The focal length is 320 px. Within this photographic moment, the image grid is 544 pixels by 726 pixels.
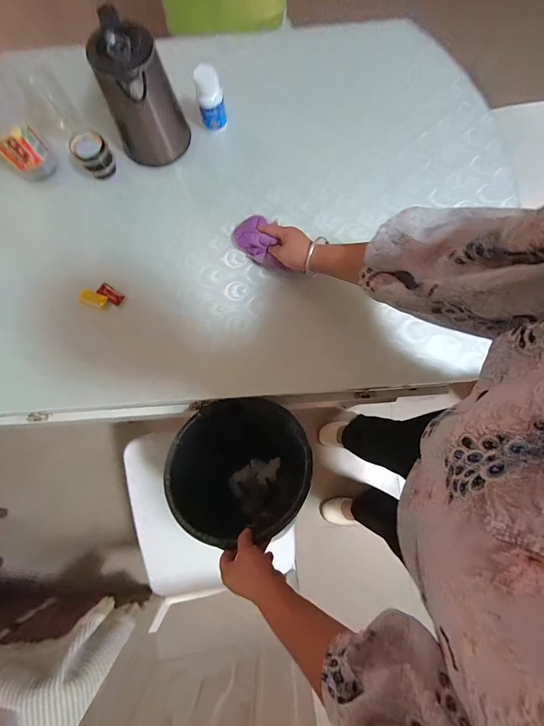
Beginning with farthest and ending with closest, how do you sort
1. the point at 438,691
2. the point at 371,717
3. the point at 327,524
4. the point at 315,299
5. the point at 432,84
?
the point at 327,524 → the point at 432,84 → the point at 315,299 → the point at 371,717 → the point at 438,691

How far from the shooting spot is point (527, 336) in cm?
25.8

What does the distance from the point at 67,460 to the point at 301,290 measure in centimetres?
110.8

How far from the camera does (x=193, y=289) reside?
2.084 ft

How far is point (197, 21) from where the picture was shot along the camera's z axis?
3.903ft

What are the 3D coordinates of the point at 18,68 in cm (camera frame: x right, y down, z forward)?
(-48.7, -56.5, 62.0)

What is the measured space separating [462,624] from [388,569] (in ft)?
3.523

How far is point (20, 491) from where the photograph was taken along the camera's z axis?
109.2 cm

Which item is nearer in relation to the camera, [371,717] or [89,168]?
[371,717]

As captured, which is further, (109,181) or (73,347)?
(109,181)

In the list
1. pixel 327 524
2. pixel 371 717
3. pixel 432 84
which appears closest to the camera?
pixel 371 717

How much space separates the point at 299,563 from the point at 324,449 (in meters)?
0.406

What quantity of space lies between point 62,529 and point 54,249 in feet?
3.209

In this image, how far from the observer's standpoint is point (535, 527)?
20.0cm

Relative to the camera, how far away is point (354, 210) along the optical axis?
0.645 metres

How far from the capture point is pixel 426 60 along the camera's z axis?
66.5 centimetres

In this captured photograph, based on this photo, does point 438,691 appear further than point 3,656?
No

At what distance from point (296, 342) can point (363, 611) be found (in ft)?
3.137

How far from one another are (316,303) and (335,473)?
89.1cm

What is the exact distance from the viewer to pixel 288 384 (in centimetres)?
60.8

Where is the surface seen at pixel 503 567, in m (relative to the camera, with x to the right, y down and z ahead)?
(0.148, 0.131, 0.207)

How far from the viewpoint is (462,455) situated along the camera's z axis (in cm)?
26.3

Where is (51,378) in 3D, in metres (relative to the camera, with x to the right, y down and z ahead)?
(-0.400, 0.028, 0.587)
